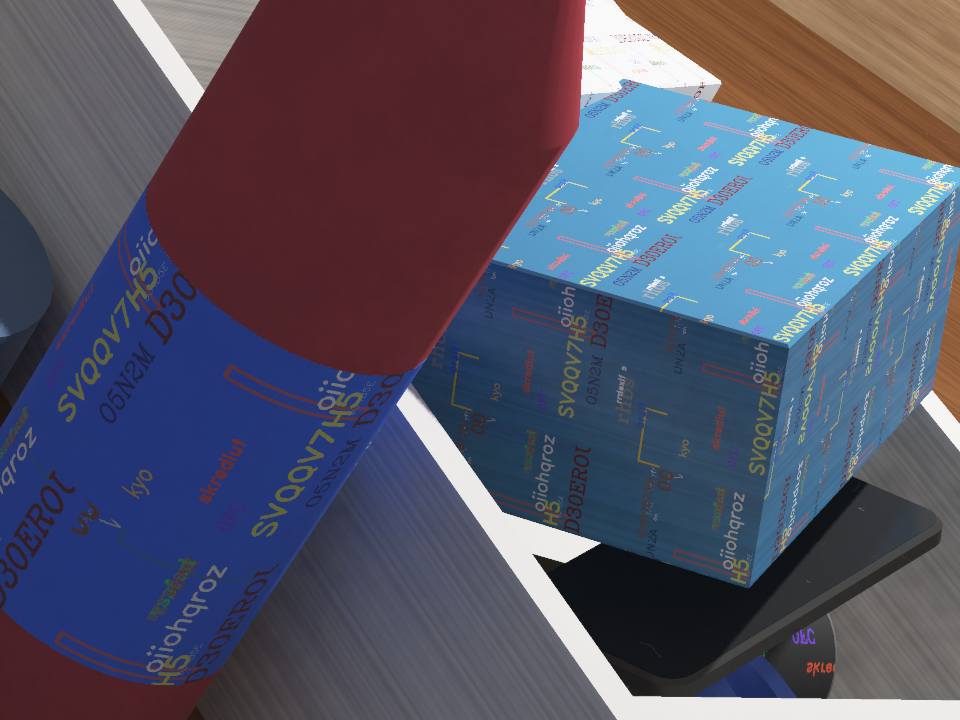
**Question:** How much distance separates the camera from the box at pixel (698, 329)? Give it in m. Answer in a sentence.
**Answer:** The z-distance from the camera to the box at pixel (698, 329) is 1.102 m.

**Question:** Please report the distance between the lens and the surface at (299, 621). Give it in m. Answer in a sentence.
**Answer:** The depth of the surface at (299, 621) is 1.130 m.

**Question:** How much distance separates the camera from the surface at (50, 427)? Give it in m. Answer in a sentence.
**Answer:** From the viewpoint of this photo, the surface at (50, 427) is 1.060 m away.

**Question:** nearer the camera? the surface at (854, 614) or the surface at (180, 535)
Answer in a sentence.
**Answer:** Looking at the surface at (854, 614) and the surface at (180, 535), the camera sits closer to the surface at (180, 535).

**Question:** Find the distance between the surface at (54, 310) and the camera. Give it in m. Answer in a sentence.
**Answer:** The depth of the surface at (54, 310) is 1.222 m.

